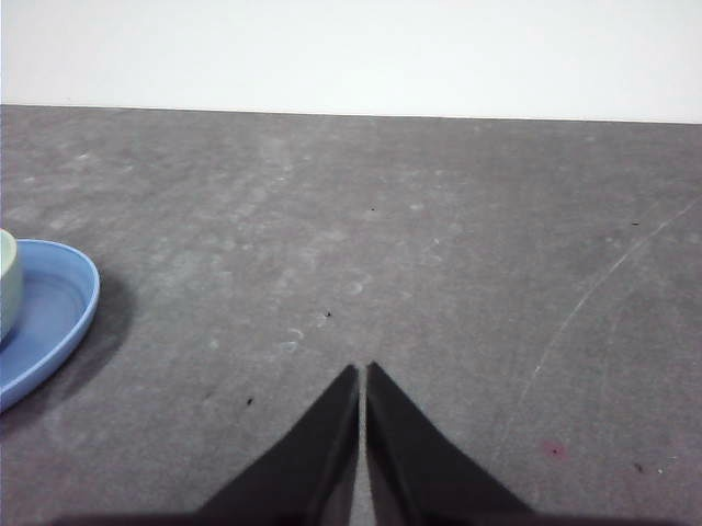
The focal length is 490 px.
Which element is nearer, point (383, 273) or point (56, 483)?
point (56, 483)

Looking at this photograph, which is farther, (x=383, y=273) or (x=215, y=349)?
(x=383, y=273)

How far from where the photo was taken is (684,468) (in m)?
0.232

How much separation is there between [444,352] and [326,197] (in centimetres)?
23.6

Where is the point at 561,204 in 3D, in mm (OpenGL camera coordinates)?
(187, 53, -462)

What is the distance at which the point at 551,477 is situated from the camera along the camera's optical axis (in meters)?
0.231

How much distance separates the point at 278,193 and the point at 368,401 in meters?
0.412

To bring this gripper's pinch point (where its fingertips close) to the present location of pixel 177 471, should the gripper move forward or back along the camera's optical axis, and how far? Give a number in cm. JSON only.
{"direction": "forward", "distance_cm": 11.4}

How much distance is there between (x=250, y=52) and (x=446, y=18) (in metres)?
0.268

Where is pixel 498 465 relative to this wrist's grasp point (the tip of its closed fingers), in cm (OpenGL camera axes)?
(6.5, -6.8, -11.4)

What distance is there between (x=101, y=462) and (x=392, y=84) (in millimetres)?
580

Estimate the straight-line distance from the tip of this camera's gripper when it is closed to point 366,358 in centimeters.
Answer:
17.7

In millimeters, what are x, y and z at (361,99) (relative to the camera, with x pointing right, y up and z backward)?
(2, 229, -696)

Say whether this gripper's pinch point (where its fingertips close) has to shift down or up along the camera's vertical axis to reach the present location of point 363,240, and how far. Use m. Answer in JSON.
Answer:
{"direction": "up", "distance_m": 0.047}

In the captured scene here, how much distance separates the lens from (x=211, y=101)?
0.735 m

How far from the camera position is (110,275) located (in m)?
0.382

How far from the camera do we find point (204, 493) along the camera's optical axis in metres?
0.227

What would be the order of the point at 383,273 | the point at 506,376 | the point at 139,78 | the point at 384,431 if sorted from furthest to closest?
the point at 139,78, the point at 383,273, the point at 506,376, the point at 384,431

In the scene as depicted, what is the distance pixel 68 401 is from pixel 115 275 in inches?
5.00

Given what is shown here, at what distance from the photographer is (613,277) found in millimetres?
363

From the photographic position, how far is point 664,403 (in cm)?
26.4

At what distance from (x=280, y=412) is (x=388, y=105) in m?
0.531

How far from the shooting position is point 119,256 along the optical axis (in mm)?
404

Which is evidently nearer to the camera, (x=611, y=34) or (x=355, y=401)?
(x=355, y=401)

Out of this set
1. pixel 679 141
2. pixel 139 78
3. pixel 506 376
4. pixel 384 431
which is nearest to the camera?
pixel 384 431

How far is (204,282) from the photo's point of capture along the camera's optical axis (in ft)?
1.212

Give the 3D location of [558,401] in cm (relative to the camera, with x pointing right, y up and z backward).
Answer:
(10.7, -7.6, -26.8)
